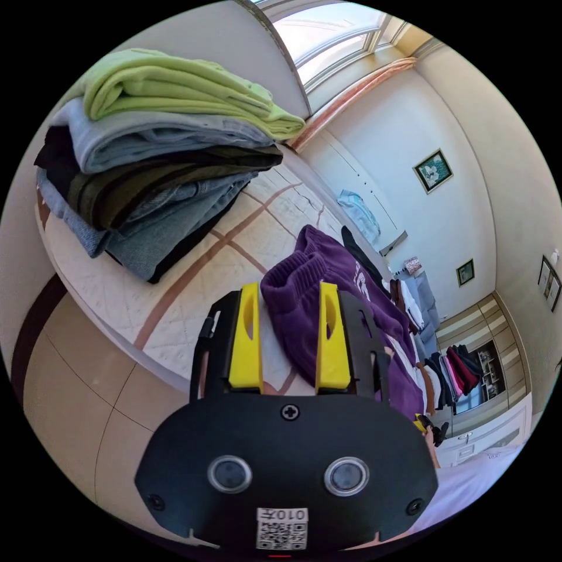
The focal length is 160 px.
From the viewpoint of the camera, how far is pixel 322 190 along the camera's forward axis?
1.172 m

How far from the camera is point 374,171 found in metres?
1.492

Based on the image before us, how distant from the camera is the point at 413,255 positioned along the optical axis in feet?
6.604

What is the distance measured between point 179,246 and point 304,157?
6.762ft

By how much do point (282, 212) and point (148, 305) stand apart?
1.230 ft

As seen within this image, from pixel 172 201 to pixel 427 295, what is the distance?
127.46 inches

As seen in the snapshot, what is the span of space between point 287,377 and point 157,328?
164 millimetres

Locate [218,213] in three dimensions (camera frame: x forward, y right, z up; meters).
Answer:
(0.218, -0.096, 0.108)

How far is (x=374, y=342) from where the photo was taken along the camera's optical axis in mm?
75

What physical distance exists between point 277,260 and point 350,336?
215mm

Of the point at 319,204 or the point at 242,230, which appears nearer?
the point at 242,230

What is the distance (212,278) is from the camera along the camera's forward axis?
0.589 feet

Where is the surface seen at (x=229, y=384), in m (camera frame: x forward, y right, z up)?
(0.062, -0.024, -0.043)

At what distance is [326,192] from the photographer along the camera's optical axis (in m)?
1.327

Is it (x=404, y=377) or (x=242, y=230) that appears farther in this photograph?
(x=404, y=377)

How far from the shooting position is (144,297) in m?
0.127

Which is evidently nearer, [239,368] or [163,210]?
[239,368]

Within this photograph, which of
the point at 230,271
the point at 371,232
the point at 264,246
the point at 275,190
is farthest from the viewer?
the point at 371,232

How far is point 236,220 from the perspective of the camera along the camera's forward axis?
0.837 feet

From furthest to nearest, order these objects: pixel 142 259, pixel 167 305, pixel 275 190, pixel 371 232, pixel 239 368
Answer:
pixel 371 232 → pixel 275 190 → pixel 167 305 → pixel 142 259 → pixel 239 368

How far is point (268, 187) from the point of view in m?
0.426

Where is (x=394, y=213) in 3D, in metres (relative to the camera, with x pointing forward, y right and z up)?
(1.737, 1.451, 0.957)

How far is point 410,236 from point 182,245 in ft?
8.695
